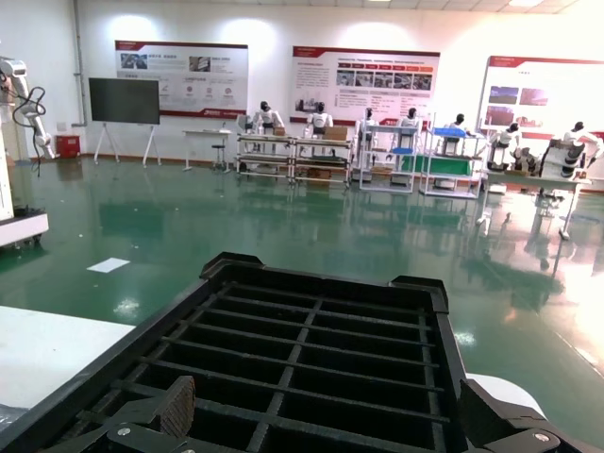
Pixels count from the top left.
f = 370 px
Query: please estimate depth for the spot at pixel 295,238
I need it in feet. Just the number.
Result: 11.4
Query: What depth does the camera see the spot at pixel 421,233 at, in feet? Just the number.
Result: 12.5
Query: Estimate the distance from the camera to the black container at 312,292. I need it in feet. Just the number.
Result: 1.8
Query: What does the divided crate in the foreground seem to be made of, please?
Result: It seems to be made of plastic.
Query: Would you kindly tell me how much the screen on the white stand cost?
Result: I'm sorry, but I can't tell what the screen cost from the photo.
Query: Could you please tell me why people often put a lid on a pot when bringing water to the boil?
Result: A lid keeps the heat in, so the water boils sooner.
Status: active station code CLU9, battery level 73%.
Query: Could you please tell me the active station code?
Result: The active station code is CLU9.
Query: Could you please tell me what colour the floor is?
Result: The floor is green.
